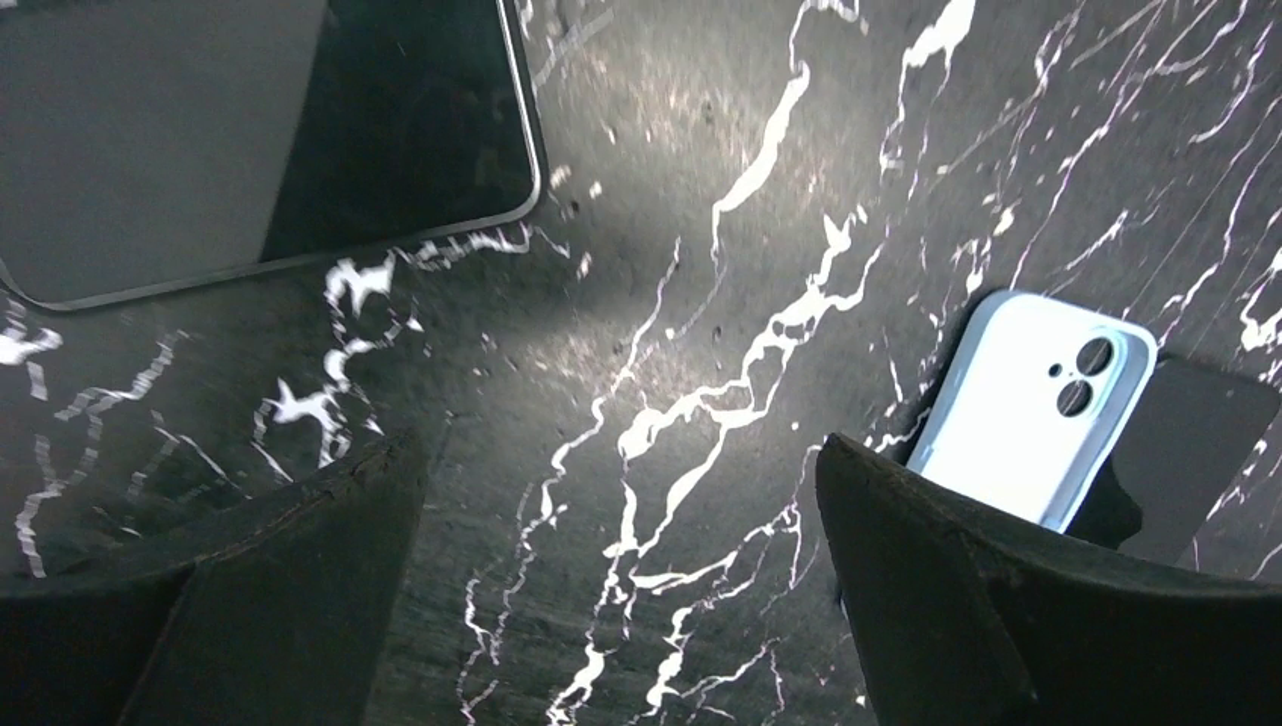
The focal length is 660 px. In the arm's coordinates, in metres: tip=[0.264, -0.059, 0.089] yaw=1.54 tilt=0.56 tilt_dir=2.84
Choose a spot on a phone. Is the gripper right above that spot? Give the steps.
Phone: pixel (1052, 363)
Going straight down, the gripper lands at: (584, 350)
Gap right in the picture ~ 0.177 m
Gap up in the picture ~ -0.013 m
Picture right, in the arm's axes = (cos(yaw), sin(yaw)) = (cos(1.54), sin(1.54)) = (0.031, 1.000)
Picture up, in the arm's axes = (-sin(yaw), cos(yaw)) = (-1.000, 0.031)
Move = gap right * picture right + gap up * picture up = 0.177 * (0.031, 1.000) + (-0.013) * (-1.000, 0.031) = (0.018, 0.177) m
Goal = tip + move = (0.264, -0.059) + (0.018, 0.177) = (0.282, 0.118) m
Distance to move = sqrt(0.018**2 + 0.177**2) = 0.178 m
Lined up (within 0.02 m)? 0.178 >= 0.02, so no
